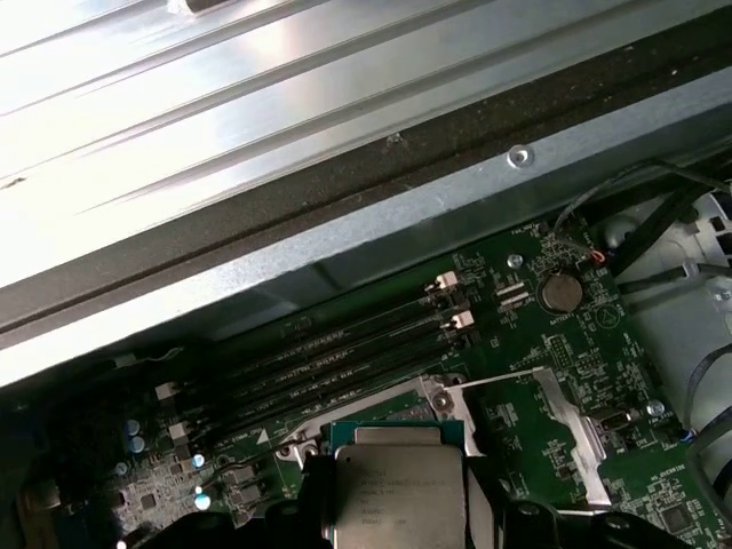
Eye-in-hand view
How far does the spot at [180, 60] lie from the point of view of this shot? Use a full sentence.
Along the camera's viewing axis, the spot at [180, 60] is 283 mm out.
Range to the cpu at pixel [400, 492]? Use a full sentence.
The picture puts the cpu at pixel [400, 492] at a depth of 140 mm.
Measure how much further back the spot at [190, 454] is relative to the spot at [200, 240]. Use a full sentence.
The extra depth of the spot at [190, 454] over the spot at [200, 240] is 127 mm.
What depth would a depth sensor at the camera report for the spot at [386, 424]? Use a full sentence.
The distance from the camera to the spot at [386, 424] comes out to 149 mm.
Who's farther from the camera here, the spot at [132, 463] or the spot at [511, 74]? Use a full sentence.
From the camera's viewpoint, the farther of the spot at [132, 463] and the spot at [511, 74] is the spot at [511, 74].
Camera-to-spot at [633, 412] range? Use a full sentence.
The camera depth at the spot at [633, 412] is 214 mm.
Let me check the distance from the spot at [180, 60] to the cpu at pixel [400, 492]. Use a full sentence.
A straight line from the spot at [180, 60] to the cpu at pixel [400, 492] would be 281 mm long.
I need the actual distance from the spot at [633, 412] to the spot at [386, 424], not the on-screen one. Use a full sentence.
The estimated distance from the spot at [386, 424] to the spot at [633, 412] is 139 mm.
